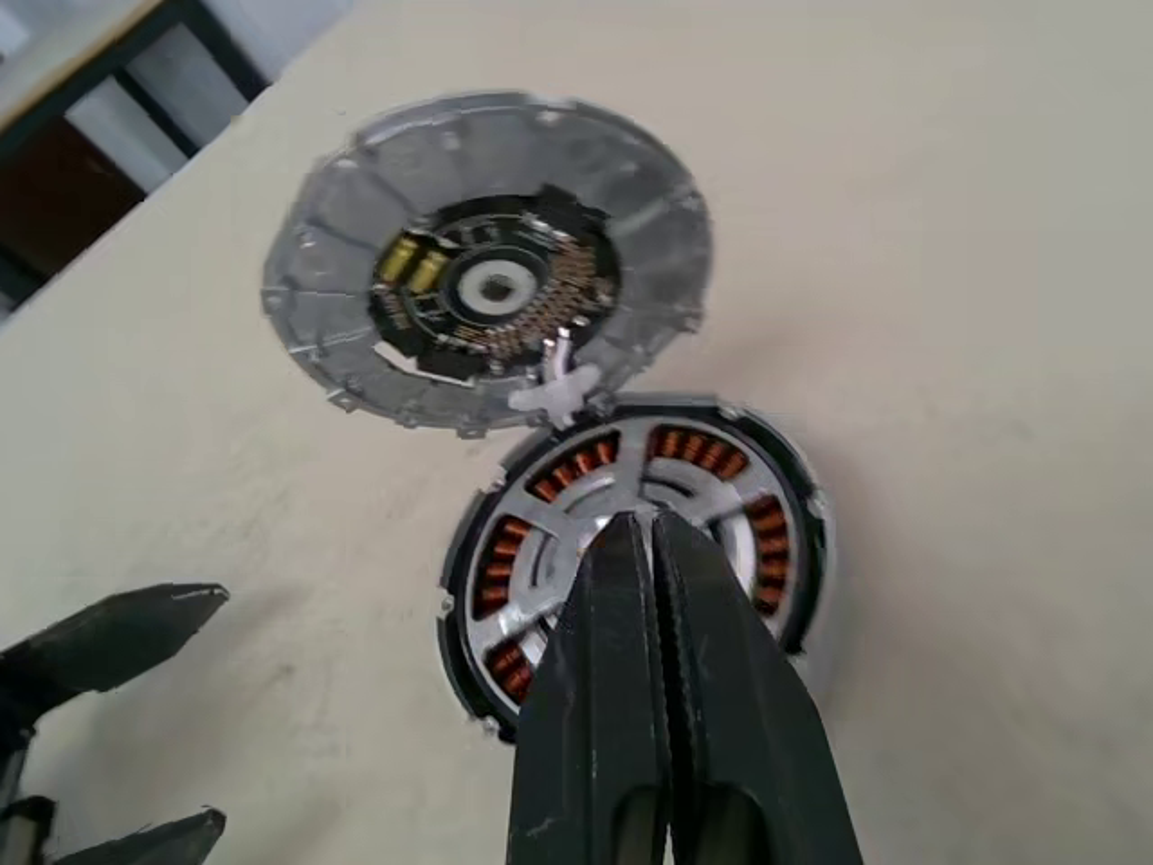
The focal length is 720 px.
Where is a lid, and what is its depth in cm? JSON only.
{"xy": [344, 236], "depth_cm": 12.8}
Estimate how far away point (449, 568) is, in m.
0.16
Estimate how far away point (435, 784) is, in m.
0.17
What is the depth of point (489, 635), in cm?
14.5
